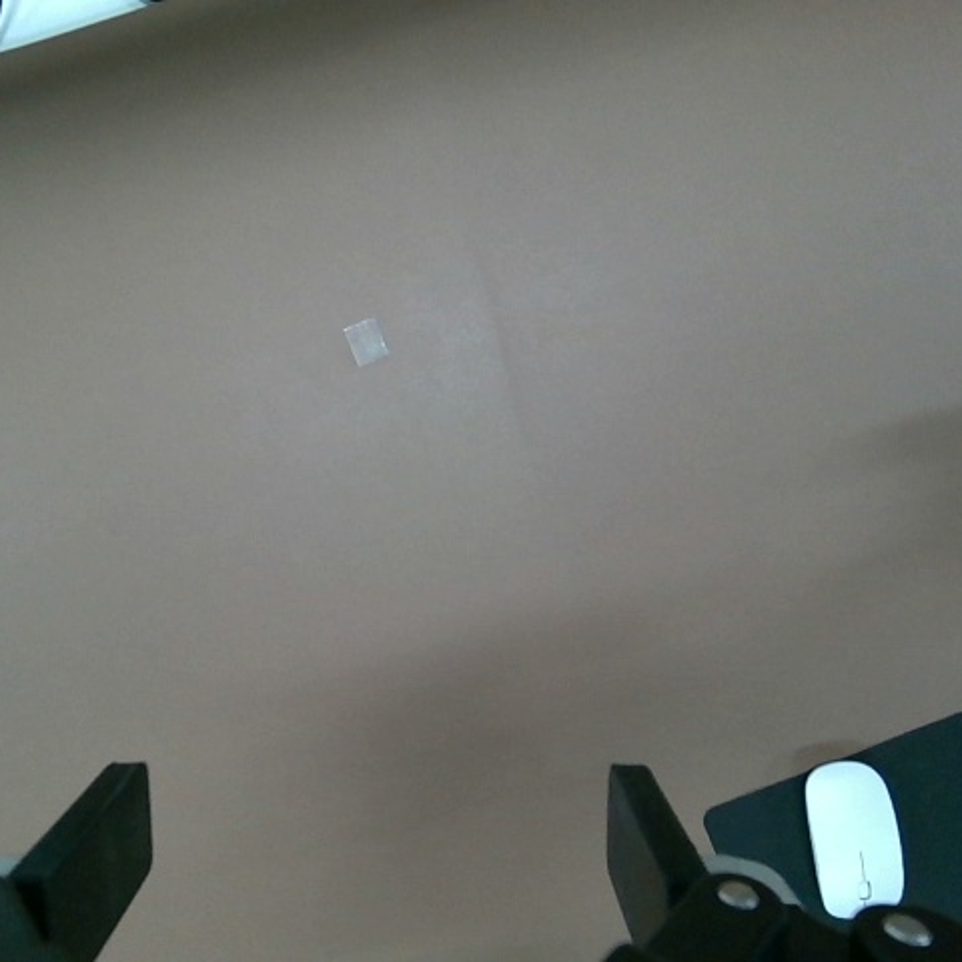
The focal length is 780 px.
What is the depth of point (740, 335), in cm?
54.7
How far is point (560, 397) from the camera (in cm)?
55.6
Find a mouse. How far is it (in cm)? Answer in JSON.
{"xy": [852, 820], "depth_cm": 53.9}
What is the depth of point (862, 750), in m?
0.551
